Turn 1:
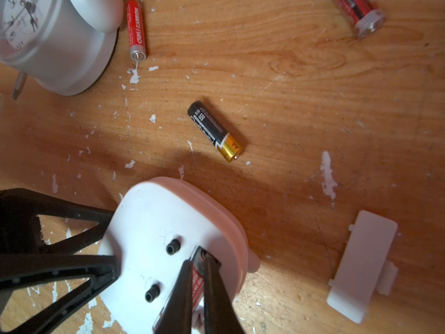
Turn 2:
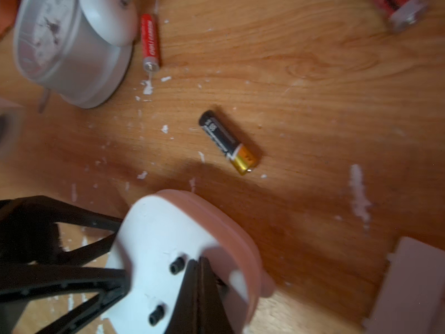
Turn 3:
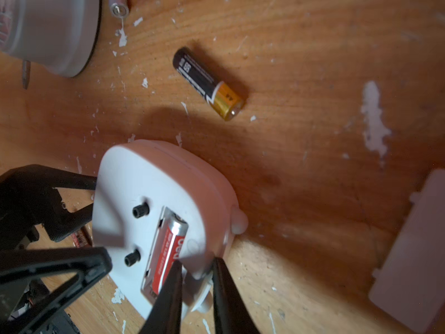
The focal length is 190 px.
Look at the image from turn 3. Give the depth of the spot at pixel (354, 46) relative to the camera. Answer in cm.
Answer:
8 centimetres
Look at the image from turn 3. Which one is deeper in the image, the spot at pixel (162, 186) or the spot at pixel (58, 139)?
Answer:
the spot at pixel (58, 139)
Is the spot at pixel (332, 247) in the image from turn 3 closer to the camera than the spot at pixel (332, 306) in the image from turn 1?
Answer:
yes
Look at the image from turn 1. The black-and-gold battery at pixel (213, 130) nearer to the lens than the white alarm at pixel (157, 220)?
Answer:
no
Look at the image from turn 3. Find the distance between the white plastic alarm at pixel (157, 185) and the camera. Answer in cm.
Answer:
9 centimetres
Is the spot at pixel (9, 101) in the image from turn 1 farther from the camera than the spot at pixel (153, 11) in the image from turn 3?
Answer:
yes
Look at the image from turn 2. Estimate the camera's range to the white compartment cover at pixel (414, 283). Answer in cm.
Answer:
10 centimetres
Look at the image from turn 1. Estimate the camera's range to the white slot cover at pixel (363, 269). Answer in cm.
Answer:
12 centimetres
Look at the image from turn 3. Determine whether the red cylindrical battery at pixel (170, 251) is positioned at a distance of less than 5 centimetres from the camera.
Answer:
no
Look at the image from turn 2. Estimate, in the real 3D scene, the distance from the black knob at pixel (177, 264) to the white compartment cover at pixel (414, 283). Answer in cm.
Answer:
11 centimetres
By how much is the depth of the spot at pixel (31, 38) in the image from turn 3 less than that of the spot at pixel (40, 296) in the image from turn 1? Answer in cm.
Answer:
5 centimetres
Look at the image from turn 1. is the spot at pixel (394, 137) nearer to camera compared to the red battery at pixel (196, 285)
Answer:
no
